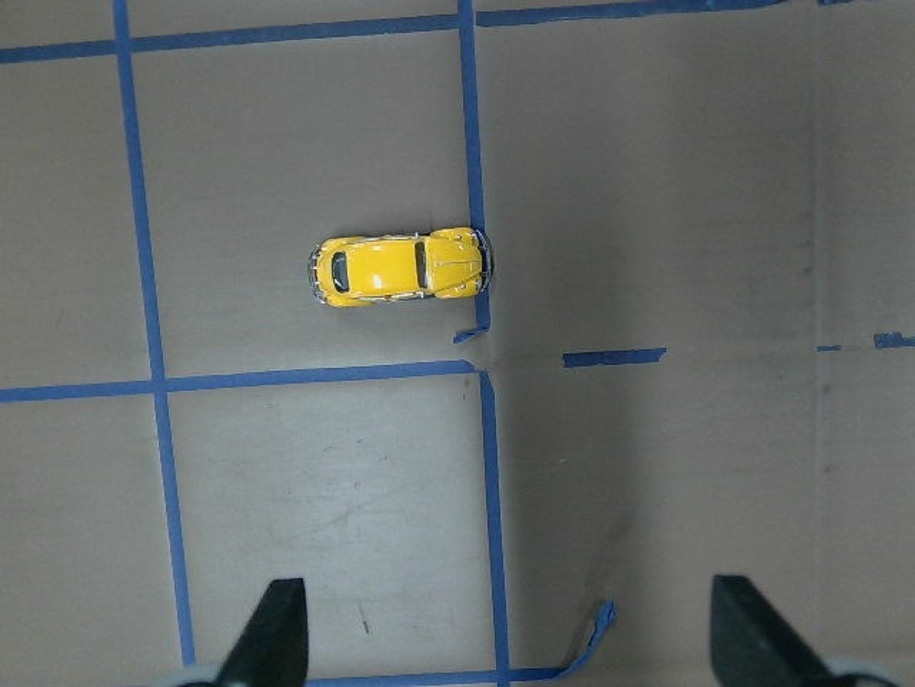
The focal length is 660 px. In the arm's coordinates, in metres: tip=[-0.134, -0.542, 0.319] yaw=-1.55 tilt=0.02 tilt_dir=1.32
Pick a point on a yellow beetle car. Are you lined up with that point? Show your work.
Yellow beetle car: at (446, 264)
Going straight down, the gripper lands at: (488, 379)
Gap right in the picture ≈ -0.028 m
Gap up in the picture ≈ 0.085 m
Picture right, in the arm's axes = (cos(yaw), sin(yaw)) = (cos(-1.55), sin(-1.55)) = (0.021, -1.000)
Picture up, in the arm's axes = (-sin(yaw), cos(yaw)) = (1.000, 0.021)
Move = gap right × picture right + gap up × picture up = -0.028 × (0.021, -1.000) + 0.085 × (1.000, 0.021) = (0.084, 0.030) m
Target = tip + move = (-0.134, -0.542) + (0.084, 0.030) = (-0.050, -0.512) m
Length of the move = √(0.084² + 0.030²) = 0.089 m
Lined up (within 0.02 m)? 0.089 ≥ 0.02, so no
